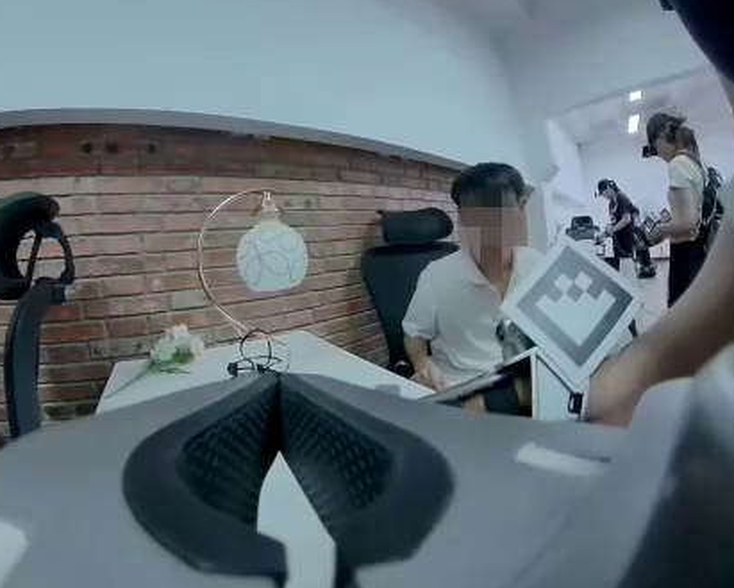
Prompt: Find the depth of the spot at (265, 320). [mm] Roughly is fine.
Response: 849 mm from the camera.

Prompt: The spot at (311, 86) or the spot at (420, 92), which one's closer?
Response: The closer one is the spot at (311, 86).

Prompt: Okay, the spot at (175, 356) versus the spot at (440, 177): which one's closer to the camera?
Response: The spot at (175, 356), I think.

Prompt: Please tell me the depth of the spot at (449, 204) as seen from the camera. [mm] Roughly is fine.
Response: It's 1572 mm away.

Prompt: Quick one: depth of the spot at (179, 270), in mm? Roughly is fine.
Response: 643 mm from the camera.

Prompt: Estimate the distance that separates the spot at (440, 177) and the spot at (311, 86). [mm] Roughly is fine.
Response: ~966 mm

